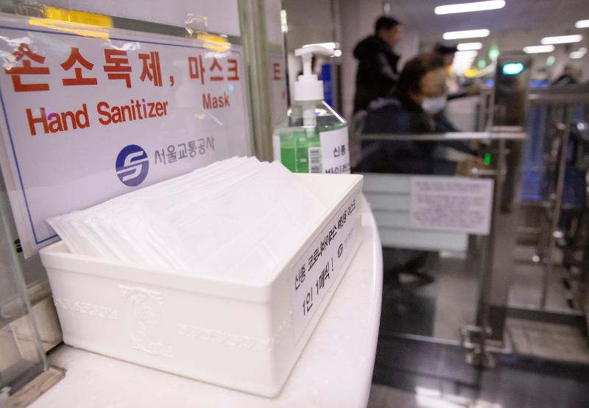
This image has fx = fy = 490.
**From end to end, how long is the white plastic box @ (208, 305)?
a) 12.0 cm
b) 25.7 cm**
b) 25.7 cm

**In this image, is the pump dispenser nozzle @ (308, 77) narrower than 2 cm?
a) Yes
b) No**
b) No

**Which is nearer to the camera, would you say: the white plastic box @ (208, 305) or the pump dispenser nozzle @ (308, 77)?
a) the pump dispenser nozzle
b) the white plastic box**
b) the white plastic box

